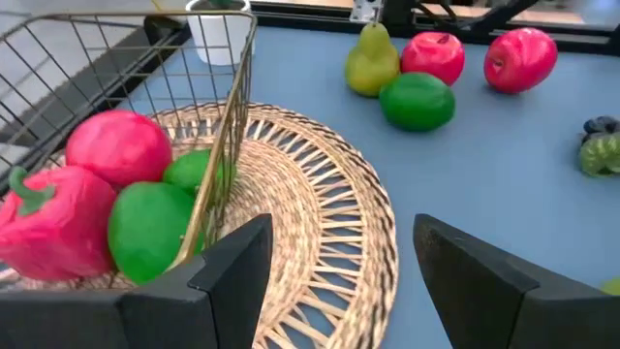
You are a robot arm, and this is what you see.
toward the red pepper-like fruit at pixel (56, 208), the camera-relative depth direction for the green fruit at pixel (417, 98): closer
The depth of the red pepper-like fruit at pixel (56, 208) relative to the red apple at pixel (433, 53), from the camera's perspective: closer.
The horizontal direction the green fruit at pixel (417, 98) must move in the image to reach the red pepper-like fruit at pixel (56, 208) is left.
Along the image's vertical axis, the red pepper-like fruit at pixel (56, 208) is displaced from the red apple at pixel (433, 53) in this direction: down.
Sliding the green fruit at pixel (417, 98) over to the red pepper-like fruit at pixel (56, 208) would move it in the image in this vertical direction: down.
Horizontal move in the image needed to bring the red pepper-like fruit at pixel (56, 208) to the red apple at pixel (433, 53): right.
